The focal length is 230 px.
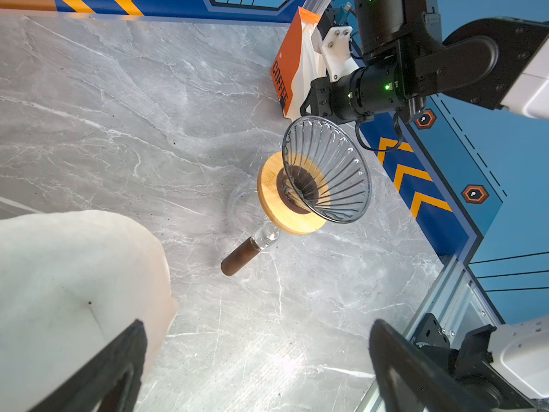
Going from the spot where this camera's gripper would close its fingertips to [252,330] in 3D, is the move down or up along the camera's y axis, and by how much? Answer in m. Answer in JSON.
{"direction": "down", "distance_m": 0.110}

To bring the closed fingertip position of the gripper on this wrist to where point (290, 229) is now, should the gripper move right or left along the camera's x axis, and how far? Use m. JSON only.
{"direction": "right", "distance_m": 0.024}

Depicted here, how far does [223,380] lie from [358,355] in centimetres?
22.4

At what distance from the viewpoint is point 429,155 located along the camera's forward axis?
1.958ft

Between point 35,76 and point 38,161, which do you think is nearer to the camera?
point 38,161

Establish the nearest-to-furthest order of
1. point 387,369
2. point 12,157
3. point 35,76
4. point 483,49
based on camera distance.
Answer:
point 387,369 < point 483,49 < point 12,157 < point 35,76

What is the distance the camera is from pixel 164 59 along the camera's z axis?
39.5 centimetres

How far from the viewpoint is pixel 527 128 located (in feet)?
1.54

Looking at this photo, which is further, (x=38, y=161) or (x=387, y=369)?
(x=38, y=161)

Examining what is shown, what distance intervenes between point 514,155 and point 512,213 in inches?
4.60

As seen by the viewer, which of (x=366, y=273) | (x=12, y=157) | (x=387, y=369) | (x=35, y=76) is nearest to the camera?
(x=387, y=369)

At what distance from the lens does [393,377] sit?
0.284 ft

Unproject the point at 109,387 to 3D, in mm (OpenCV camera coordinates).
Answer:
(-50, 51, 68)

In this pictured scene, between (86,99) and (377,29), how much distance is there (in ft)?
1.25

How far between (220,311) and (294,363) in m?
0.13

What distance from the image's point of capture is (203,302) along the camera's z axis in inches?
11.80

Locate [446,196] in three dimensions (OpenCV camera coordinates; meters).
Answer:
(0.424, -0.023, 0.603)

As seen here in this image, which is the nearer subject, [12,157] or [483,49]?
[483,49]

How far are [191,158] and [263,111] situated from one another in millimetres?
194

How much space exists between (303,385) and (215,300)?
0.17m

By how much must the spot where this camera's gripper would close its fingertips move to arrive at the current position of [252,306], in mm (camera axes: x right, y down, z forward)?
(-26, 84, 234)

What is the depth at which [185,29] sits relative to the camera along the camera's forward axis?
17.46 inches

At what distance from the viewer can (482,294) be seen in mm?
624

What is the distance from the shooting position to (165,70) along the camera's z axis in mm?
388

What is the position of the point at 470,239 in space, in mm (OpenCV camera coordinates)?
(475, 75, 599)

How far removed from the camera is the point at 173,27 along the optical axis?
16.87 inches

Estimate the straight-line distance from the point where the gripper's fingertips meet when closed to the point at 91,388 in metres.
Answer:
0.06
